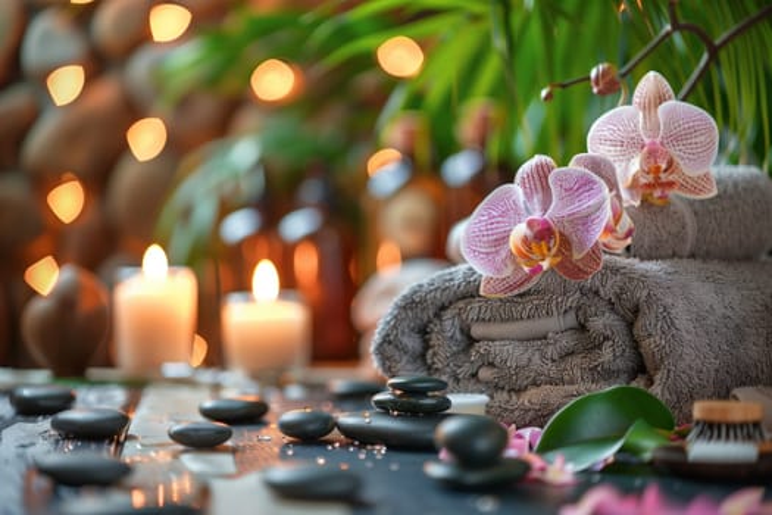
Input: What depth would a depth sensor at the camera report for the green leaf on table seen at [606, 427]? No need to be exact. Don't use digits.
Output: six hundred seventy-six millimetres
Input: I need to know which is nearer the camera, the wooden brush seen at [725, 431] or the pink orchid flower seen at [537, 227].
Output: the wooden brush
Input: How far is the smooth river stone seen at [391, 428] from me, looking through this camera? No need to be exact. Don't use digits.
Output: six hundred ninety-one millimetres
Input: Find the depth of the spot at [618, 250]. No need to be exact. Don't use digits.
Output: seven hundred sixty-two millimetres
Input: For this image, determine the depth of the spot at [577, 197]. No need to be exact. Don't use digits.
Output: seven hundred twenty-four millimetres
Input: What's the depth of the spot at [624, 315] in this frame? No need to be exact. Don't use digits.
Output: seven hundred forty millimetres
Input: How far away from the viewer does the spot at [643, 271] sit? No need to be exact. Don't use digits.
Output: seven hundred thirty-eight millimetres
